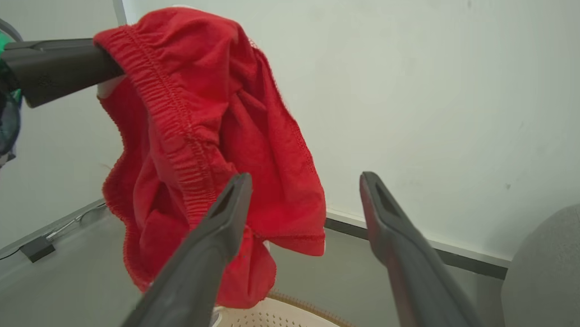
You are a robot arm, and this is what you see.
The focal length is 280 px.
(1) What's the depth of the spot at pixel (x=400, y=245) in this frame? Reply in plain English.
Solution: It's 7.0 cm away.
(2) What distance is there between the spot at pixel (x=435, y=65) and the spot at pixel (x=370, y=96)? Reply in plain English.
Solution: About 14.2 cm, straight-line.
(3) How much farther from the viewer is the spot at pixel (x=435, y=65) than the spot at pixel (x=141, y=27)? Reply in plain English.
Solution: Just about 34.0 cm.
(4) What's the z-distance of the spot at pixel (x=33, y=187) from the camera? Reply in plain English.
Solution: I'd say 74.5 cm.
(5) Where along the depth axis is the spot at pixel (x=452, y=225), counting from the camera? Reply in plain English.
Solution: The depth is 60.1 cm.
